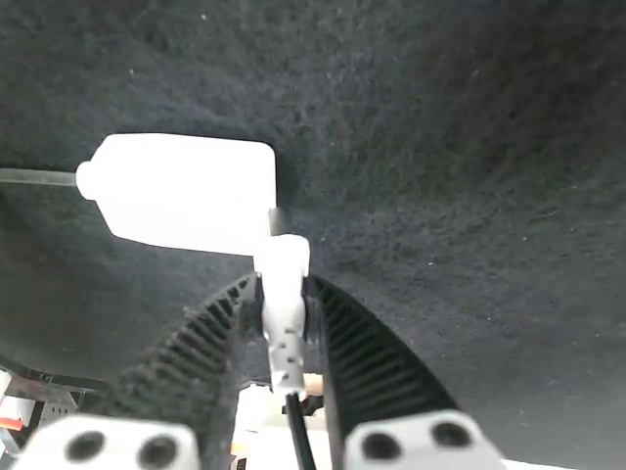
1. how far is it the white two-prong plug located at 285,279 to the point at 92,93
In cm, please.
7.1 centimeters.
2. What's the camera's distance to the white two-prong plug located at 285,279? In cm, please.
12.7 centimeters.
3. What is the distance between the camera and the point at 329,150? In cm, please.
12.4 centimeters.
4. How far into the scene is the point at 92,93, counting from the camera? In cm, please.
11.5 centimeters.
